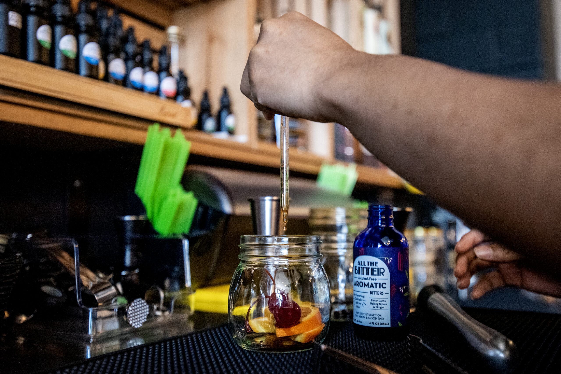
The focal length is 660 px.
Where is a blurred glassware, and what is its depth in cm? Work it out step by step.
Location: (338, 252)
Opposite edges: (336, 207), (341, 319)
Apparent span = sqrt((341 - 336)^2 + (319 - 207)^2) = 112 px
Real span: about 11.4 cm
Depth = focal length * real span / apparent span = 660 * 11.4 / 112 = 67.2 cm
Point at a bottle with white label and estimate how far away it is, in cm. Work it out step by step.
Location: (381, 278)
Opposite edges: (380, 205), (381, 338)
Apparent span = sqrt((381 - 380)^2 + (338 - 205)^2) = 133 px
Real span: about 11.3 cm
Depth = focal length * real span / apparent span = 660 * 11.3 / 133 = 56.1 cm
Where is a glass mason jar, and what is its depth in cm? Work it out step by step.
Location: (279, 293)
Opposite edges: (274, 350), (283, 236)
Apparent span = sqrt((283 - 274)^2 + (350 - 236)^2) = 114 px
Real span: about 9.2 cm
Depth = focal length * real span / apparent span = 660 * 9.2 / 114 = 53.3 cm
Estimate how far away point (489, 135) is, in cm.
38.5
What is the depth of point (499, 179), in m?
0.39
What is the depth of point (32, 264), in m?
0.60
